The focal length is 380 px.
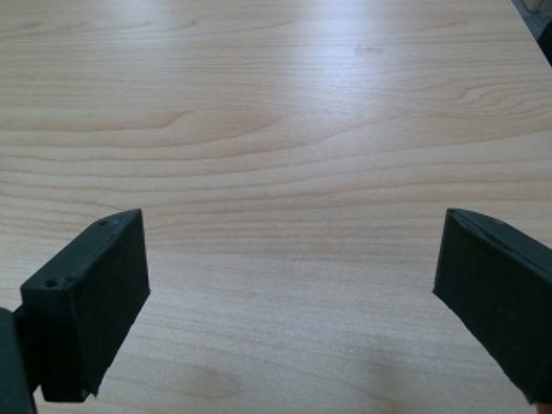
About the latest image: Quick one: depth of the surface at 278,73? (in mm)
218 mm
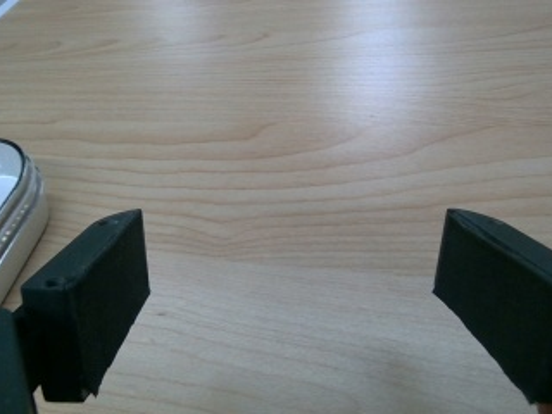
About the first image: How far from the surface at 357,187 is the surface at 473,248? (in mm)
86 mm
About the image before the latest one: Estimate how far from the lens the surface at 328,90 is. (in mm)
208 mm
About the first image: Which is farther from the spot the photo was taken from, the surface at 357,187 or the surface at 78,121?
the surface at 78,121
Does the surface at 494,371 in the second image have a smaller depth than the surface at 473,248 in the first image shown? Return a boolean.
false
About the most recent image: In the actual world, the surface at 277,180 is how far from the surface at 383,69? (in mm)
104 mm
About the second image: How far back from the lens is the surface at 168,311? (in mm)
143 mm
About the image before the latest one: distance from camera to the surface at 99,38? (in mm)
250 mm
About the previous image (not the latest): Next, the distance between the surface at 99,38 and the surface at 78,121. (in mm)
86 mm
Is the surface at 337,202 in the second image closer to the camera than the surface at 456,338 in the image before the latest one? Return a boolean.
false
